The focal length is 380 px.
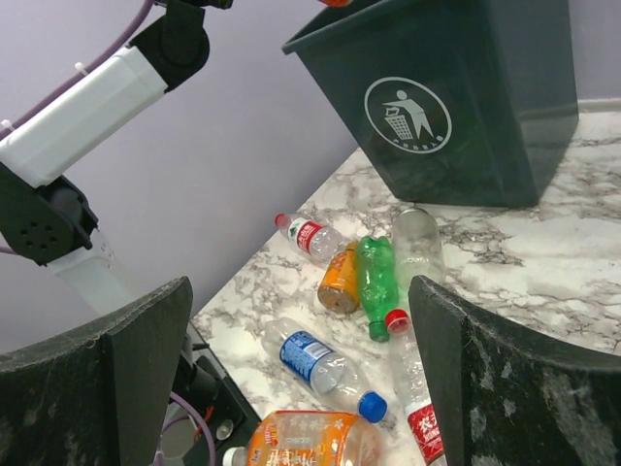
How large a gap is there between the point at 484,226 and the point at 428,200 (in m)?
0.120

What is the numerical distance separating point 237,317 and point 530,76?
622mm

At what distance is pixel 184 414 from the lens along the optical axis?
25.06 inches

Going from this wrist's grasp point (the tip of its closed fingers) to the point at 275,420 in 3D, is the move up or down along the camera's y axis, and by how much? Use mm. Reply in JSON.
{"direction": "down", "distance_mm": 201}

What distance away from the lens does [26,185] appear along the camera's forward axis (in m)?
0.378

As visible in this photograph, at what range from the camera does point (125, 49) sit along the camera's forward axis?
0.365m

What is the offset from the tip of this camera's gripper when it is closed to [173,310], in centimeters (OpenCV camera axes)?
(-4.2, 0.6, -1.9)

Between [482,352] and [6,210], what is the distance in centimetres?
46.0

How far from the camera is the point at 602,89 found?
0.616 metres

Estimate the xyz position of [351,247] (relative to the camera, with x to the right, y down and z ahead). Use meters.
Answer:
(0.064, 0.019, 0.640)

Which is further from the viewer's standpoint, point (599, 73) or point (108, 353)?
point (599, 73)

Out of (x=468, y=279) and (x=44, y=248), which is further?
(x=468, y=279)

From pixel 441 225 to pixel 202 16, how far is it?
452 mm

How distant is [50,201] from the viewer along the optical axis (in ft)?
1.310

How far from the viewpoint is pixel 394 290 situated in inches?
21.25

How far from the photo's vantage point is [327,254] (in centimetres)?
68.4

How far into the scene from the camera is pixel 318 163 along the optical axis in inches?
38.76

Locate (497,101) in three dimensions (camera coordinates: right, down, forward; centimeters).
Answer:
(21.3, -15.5, 43.6)

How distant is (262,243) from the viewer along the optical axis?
3.101ft

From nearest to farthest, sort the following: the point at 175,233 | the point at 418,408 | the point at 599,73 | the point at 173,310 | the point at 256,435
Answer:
the point at 173,310
the point at 418,408
the point at 256,435
the point at 599,73
the point at 175,233

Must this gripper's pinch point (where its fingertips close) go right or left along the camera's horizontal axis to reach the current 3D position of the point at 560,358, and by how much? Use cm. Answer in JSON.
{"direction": "right", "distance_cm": 5.0}

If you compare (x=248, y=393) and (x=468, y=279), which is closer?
(x=468, y=279)

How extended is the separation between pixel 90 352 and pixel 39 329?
809 mm

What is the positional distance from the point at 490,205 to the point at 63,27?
0.769 meters

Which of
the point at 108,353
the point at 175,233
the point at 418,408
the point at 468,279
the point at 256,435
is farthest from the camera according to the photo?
the point at 175,233

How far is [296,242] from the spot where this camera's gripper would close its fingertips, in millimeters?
597

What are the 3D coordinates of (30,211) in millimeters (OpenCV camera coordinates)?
(-291, -25, 386)
